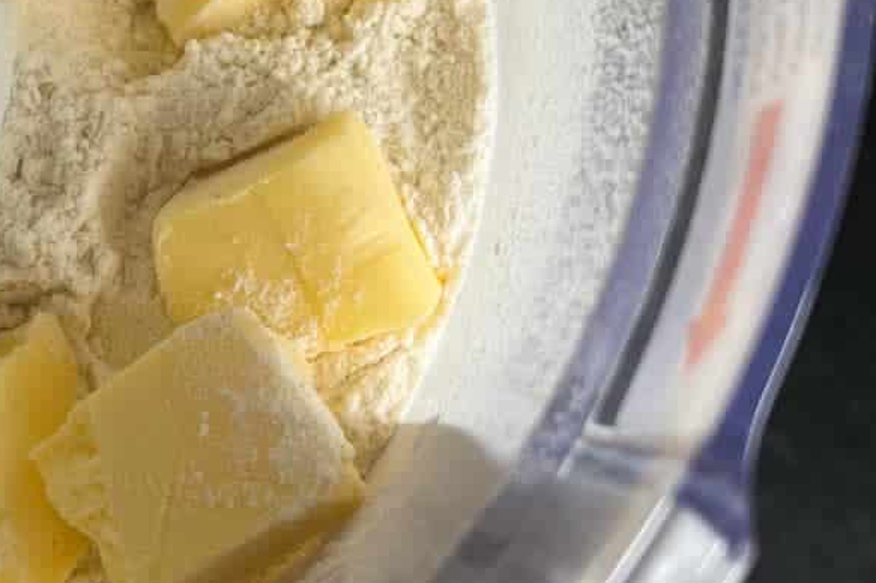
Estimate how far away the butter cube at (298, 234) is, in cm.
21.5
